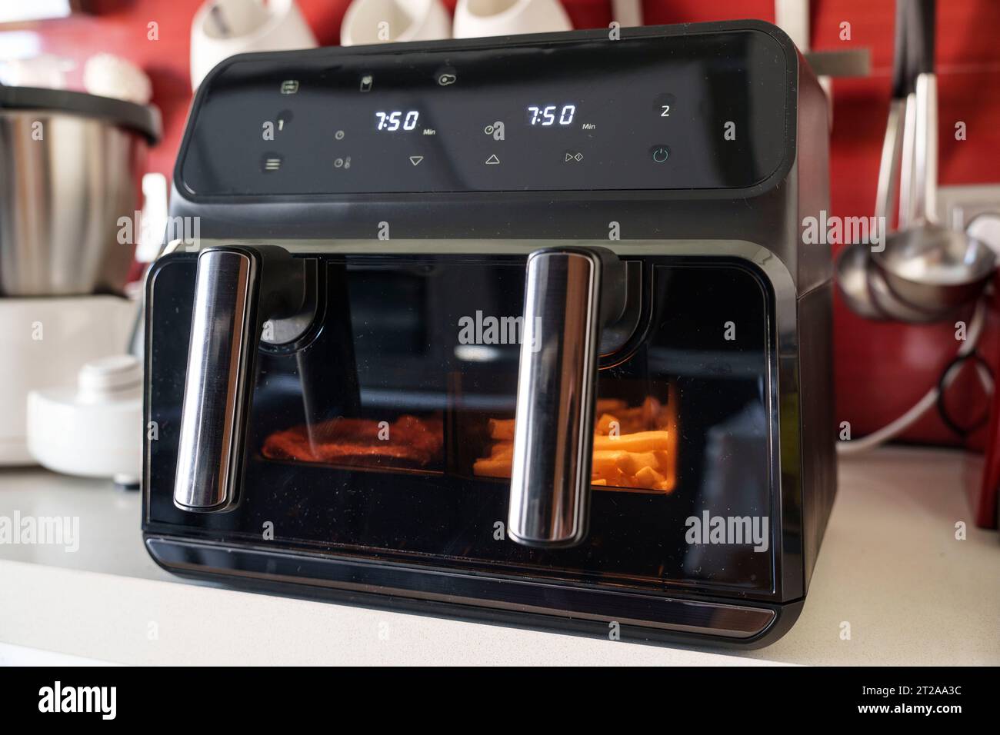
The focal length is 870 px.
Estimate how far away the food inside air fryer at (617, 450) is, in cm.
40.5
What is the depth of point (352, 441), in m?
0.448
